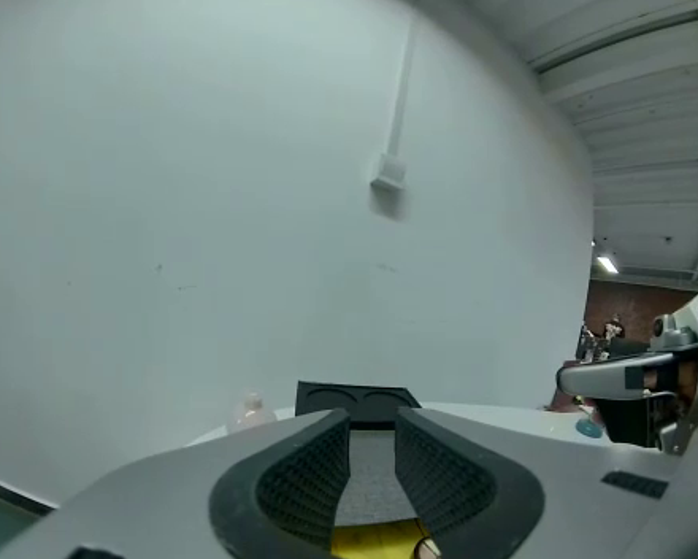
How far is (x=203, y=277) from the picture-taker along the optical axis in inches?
20.45

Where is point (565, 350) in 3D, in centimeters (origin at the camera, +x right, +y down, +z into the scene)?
(152.4, 49.3, 126.4)

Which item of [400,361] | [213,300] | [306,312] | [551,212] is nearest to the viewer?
[213,300]

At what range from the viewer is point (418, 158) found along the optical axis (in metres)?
0.709

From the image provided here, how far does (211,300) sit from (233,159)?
1.115 ft

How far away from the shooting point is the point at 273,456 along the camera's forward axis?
67mm

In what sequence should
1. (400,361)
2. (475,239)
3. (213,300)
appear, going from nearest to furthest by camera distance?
(213,300), (400,361), (475,239)

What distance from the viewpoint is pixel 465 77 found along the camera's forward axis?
774 millimetres

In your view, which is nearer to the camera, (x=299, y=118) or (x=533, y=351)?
(x=299, y=118)

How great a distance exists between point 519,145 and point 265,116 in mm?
1135

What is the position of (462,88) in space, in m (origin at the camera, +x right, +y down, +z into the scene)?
(0.445, -0.793, 0.770)

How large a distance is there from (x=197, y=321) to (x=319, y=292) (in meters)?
0.307

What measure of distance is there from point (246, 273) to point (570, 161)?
2.028 m

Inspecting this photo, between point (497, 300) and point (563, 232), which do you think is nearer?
point (497, 300)

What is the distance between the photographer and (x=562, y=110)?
1.140 m

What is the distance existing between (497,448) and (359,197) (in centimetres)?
65.2

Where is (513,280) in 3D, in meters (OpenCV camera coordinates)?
(0.736, -0.002, 0.932)

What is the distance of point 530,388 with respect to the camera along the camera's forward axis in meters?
1.086

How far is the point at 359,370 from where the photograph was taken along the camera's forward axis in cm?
67.6

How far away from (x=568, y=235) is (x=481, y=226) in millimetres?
951

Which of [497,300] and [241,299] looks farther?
[497,300]

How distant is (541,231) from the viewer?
1.020m

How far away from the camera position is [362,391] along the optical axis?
1.262ft
